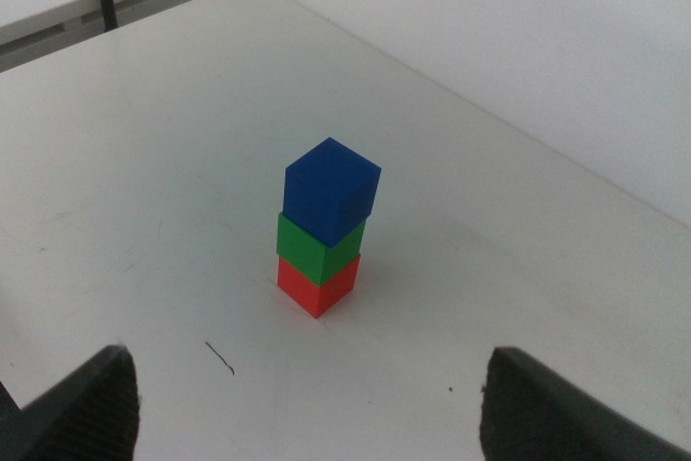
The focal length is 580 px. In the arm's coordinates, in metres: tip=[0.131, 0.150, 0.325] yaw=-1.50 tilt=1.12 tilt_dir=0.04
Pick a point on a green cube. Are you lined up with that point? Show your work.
Green cube: pixel (319, 246)
Where the gripper would land if it went straight down: below the picture
Gap right in the picture ≈ 0.034 m
Gap up in the picture ≈ 0.235 m
Picture right, in the arm's axes = (cos(yaw), sin(yaw)) = (cos(-1.50), sin(-1.50)) = (0.071, -0.997)
Picture up, in the arm's axes = (-sin(yaw), cos(yaw)) = (0.997, 0.071)
Move = gap right × picture right + gap up × picture up = 0.034 × (0.071, -0.997) + 0.235 × (0.997, 0.071) = (0.237, -0.017) m
New position = tip + move = (0.131, 0.150) + (0.237, -0.017) = (0.368, 0.133) m
Length of the move = √(0.237² + (-0.017)²) = 0.238 m
Lined up (within 0.02 m)? 0.238 ≥ 0.02, so no
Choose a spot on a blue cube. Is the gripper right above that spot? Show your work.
Blue cube: pixel (332, 190)
Where the gripper would land if it went straight down: below the picture
Gap right in the picture ≈ 0.037 m
Gap up in the picture ≈ 0.238 m
Picture right, in the arm's axes = (cos(yaw), sin(yaw)) = (cos(-1.50), sin(-1.50)) = (0.071, -0.997)
Picture up, in the arm's axes = (-sin(yaw), cos(yaw)) = (0.997, 0.071)
Move = gap right × picture right + gap up × picture up = 0.037 × (0.071, -0.997) + 0.238 × (0.997, 0.071) = (0.240, -0.020) m
New position = tip + move = (0.131, 0.150) + (0.240, -0.020) = (0.371, 0.130) m
Length of the move = √(0.240² + (-0.020)²) = 0.241 m
Lined up (within 0.02 m)? 0.241 ≥ 0.02, so no
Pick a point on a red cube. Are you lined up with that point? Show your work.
Red cube: pixel (317, 284)
Where the gripper would land if it went straight down: below the picture
Gap right in the picture ≈ 0.039 m
Gap up in the picture ≈ 0.236 m
Picture right, in the arm's axes = (cos(yaw), sin(yaw)) = (cos(-1.50), sin(-1.50)) = (0.071, -0.997)
Picture up, in the arm's axes = (-sin(yaw), cos(yaw)) = (0.997, 0.071)
Move = gap right × picture right + gap up × picture up = 0.039 × (0.071, -0.997) + 0.236 × (0.997, 0.071) = (0.238, -0.022) m
New position = tip + move = (0.131, 0.150) + (0.238, -0.022) = (0.369, 0.128) m
Length of the move = √(0.238² + (-0.022)²) = 0.239 m
Lined up (within 0.02 m)? 0.239 ≥ 0.02, so no
